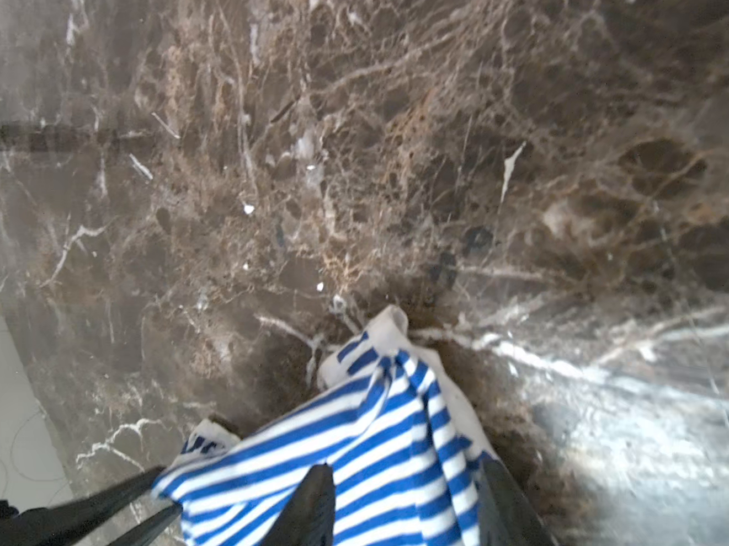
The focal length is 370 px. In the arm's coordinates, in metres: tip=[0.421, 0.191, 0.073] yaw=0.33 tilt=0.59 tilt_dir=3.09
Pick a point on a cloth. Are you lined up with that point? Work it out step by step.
Cloth: at (393, 426)
Spot straight below the gripper: (488, 377)
Gap right in the picture ≈ -0.030 m
Gap up in the picture ≈ -0.018 m
Picture right, in the arm's axes = (cos(yaw), sin(yaw)) = (cos(0.33), sin(0.33)) = (0.946, 0.324)
Picture up, in the arm's axes = (-sin(yaw), cos(yaw)) = (-0.324, 0.946)
Move = gap right × picture right + gap up × picture up = -0.030 × (0.946, 0.324) + (-0.018) × (-0.324, 0.946) = (-0.023, -0.027) m
Goal = tip + move = (0.421, 0.191) + (-0.023, -0.027) = (0.398, 0.164) m
Length of the move = √((-0.023)² + (-0.027)²) = 0.035 m
Lined up (within 0.02 m)? 0.035 ≥ 0.02, so no
